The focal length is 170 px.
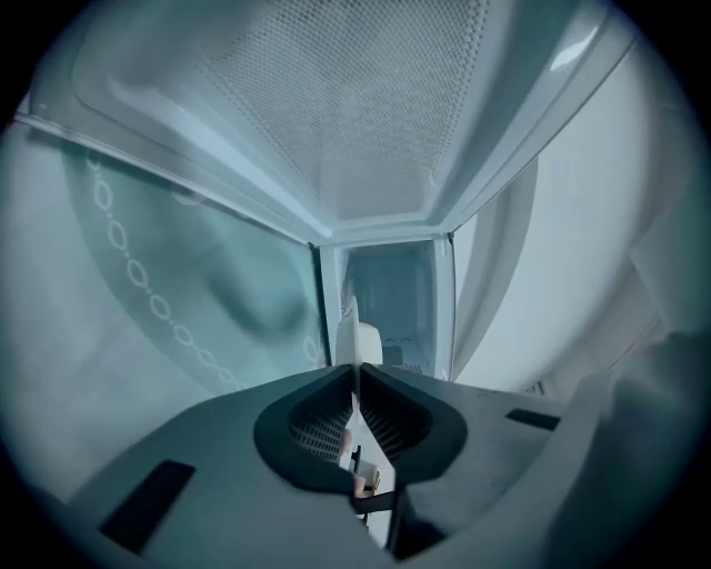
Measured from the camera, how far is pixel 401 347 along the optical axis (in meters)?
0.47

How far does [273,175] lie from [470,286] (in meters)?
1.01

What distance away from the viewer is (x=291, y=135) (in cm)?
7.6

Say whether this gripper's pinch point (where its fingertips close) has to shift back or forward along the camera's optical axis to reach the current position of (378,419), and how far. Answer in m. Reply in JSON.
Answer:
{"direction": "back", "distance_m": 0.028}

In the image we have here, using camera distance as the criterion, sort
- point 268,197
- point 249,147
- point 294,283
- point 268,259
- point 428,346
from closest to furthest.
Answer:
point 249,147 < point 268,197 < point 268,259 < point 294,283 < point 428,346

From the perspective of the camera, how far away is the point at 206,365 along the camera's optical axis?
102 millimetres

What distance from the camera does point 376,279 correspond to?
531 mm

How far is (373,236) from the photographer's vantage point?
26.3cm

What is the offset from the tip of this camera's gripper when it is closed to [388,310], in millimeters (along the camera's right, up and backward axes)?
(101, -31, -427)

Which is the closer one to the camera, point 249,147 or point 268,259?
point 249,147

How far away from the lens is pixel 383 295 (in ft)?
1.75

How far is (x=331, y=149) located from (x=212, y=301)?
151mm

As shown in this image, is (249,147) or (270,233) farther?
(270,233)

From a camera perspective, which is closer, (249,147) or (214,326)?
(249,147)

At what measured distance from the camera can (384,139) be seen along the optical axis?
0.283 ft

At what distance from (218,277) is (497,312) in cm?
107.6

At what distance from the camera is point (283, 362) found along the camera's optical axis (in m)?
0.21

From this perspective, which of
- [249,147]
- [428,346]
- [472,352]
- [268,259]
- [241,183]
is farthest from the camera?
[472,352]

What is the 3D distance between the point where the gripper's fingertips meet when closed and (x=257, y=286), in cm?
14.5

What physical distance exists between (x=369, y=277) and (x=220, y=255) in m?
0.44

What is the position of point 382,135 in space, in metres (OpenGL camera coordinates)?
(0.017, 0.093, -0.082)

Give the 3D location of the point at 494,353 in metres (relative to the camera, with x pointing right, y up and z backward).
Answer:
(1.031, -0.510, -0.972)

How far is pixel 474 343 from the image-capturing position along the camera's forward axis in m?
0.95

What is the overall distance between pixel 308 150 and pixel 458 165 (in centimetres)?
11.2

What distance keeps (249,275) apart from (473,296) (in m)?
1.07

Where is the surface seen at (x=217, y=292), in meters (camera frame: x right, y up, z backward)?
(-0.120, -0.007, -0.123)

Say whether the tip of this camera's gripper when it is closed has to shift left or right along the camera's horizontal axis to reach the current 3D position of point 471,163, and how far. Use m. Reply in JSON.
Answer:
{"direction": "right", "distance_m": 0.079}
